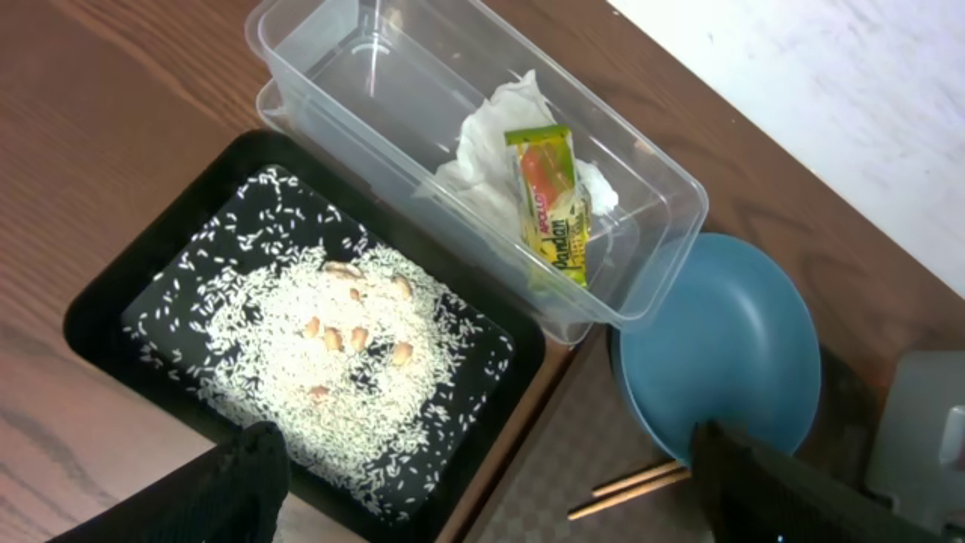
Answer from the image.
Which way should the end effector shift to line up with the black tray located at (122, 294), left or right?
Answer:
Left
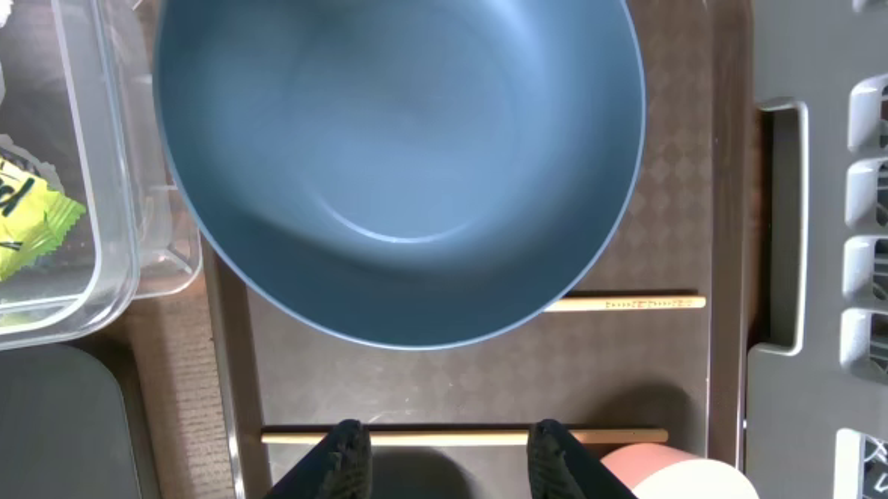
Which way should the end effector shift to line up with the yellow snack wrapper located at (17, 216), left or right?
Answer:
Left
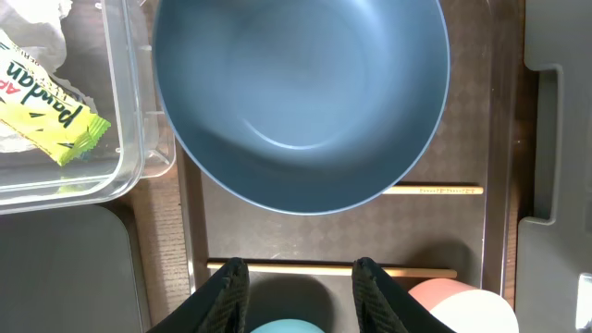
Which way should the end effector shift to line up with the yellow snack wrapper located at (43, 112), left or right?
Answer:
Left
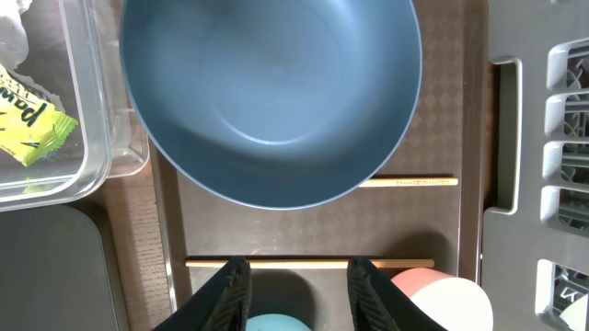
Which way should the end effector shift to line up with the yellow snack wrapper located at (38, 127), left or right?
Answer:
Left
